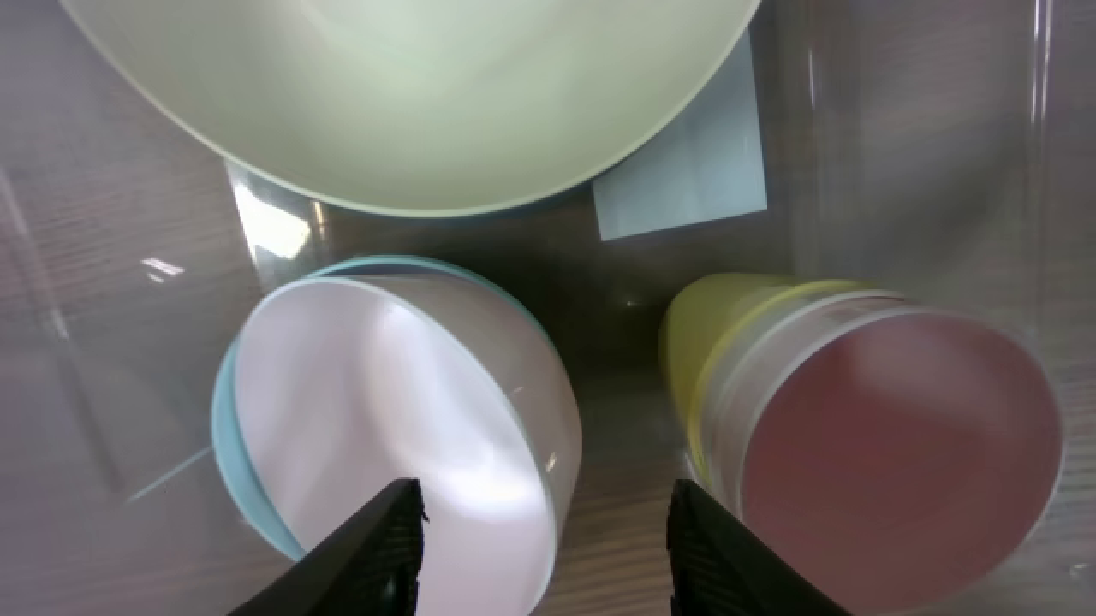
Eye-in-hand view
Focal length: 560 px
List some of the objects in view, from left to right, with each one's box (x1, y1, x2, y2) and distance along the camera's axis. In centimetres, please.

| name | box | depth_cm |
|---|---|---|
| white paper | [593, 33, 767, 240] | 23.0 |
| yellow cup | [659, 274, 865, 483] | 18.1 |
| light pink cup | [704, 291, 1063, 614] | 12.8 |

